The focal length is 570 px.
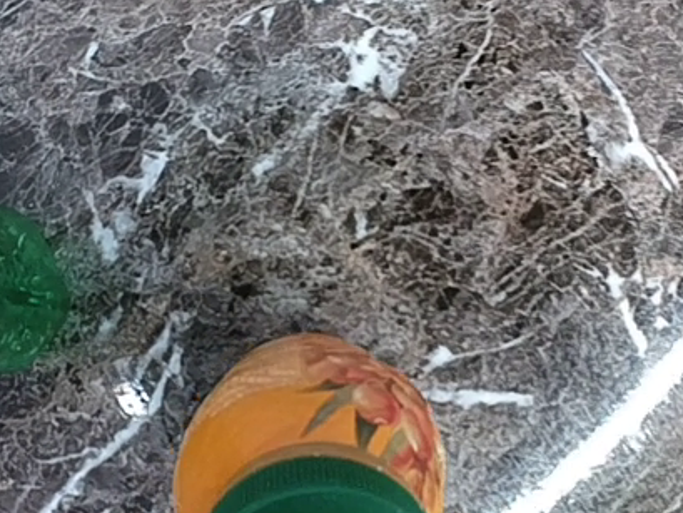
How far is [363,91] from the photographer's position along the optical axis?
208 millimetres

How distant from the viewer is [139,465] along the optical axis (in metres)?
0.19

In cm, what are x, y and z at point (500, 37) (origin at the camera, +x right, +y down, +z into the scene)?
(6.5, -8.8, 21.6)

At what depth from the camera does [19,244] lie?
0.15 metres

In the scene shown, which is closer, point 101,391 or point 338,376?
point 338,376

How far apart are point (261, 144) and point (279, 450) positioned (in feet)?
0.43

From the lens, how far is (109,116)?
0.647ft

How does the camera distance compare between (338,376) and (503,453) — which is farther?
(503,453)

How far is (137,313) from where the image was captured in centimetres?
19.4

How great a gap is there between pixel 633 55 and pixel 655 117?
2.9 centimetres

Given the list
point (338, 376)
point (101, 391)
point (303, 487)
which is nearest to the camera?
point (303, 487)

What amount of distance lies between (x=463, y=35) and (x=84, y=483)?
0.743ft

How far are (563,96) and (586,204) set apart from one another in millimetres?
45

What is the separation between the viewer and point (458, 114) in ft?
0.69

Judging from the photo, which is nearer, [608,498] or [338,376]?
[338,376]

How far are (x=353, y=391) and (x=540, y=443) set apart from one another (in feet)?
0.42

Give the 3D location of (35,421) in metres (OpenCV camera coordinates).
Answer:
(-0.113, 0.063, 0.187)

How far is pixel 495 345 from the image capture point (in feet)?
0.68

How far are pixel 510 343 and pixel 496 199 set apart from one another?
0.05 metres

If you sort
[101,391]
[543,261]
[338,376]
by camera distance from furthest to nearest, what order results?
[543,261] > [101,391] > [338,376]

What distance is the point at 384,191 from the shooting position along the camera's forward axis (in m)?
0.21

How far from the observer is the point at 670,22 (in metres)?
0.23

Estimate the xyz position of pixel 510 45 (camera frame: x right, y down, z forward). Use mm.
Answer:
(69, -85, 216)
